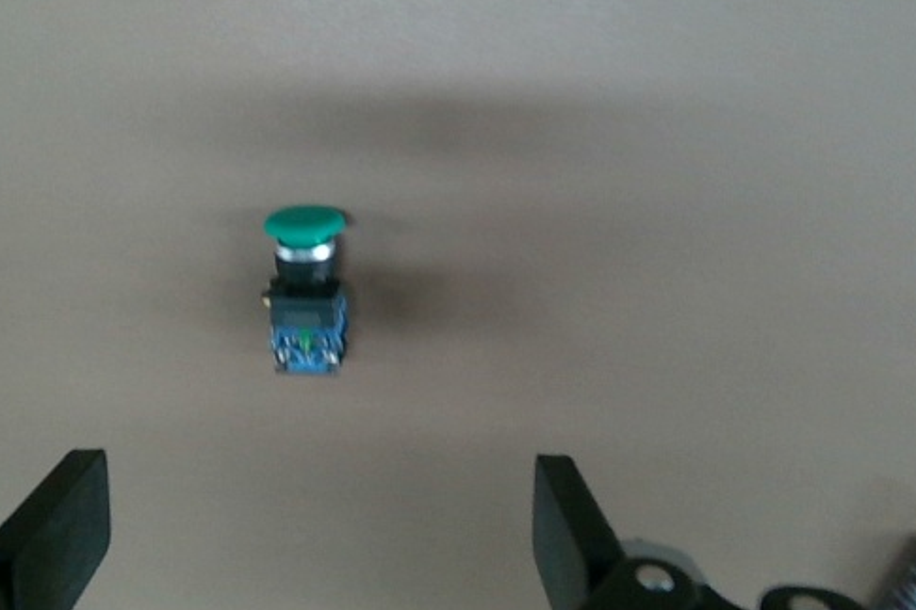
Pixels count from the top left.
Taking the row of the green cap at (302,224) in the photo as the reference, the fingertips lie below it.
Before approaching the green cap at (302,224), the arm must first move 22mm left and 31mm up.
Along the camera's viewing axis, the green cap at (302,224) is 343mm out.
